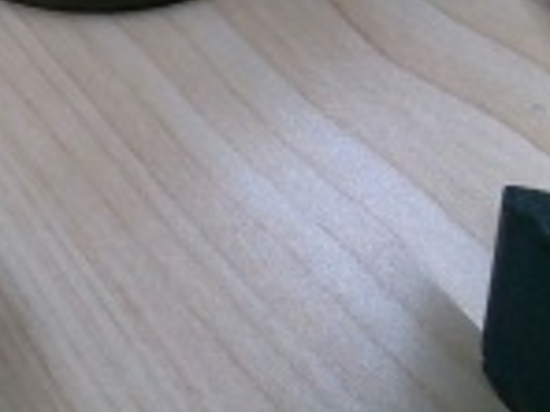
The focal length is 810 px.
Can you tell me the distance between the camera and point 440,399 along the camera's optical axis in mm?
106

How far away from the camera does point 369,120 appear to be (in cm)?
12.5

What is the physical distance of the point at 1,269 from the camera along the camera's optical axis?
4.15 inches

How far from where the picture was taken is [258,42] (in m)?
0.130

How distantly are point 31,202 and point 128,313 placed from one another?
0.022 metres

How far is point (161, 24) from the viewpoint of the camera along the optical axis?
5.08 inches

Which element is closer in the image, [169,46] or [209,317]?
[209,317]

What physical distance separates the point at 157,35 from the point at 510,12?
5.8cm

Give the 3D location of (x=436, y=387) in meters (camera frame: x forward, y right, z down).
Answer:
(0.106, 0.020, 0.023)

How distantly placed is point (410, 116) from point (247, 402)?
5.1 centimetres

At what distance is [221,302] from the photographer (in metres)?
0.108

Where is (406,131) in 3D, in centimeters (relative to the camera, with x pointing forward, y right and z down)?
(12.5, 1.9, -1.1)

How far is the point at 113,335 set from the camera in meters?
0.103

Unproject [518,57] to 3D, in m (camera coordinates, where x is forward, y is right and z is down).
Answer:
(0.134, 0.037, -0.024)

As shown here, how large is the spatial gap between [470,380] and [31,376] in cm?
5.5

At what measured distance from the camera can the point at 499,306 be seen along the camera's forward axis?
91 mm

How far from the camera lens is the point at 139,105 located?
0.121 meters

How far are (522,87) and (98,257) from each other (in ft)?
0.232
